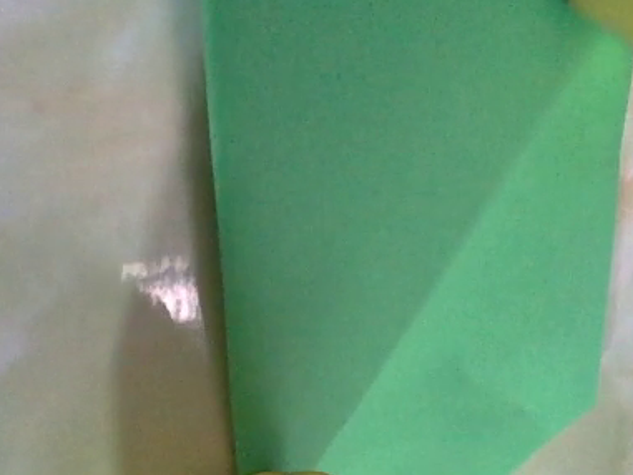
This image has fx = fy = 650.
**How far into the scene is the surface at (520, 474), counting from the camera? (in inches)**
5.9 in.

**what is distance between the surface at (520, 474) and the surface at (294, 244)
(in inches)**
3.9 in.

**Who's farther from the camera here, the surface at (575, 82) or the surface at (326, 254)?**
The surface at (575, 82).

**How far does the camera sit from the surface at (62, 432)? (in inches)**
2.6 in.

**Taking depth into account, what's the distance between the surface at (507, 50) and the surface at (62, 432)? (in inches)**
3.2 in.

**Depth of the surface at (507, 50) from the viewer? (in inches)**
4.0 in.

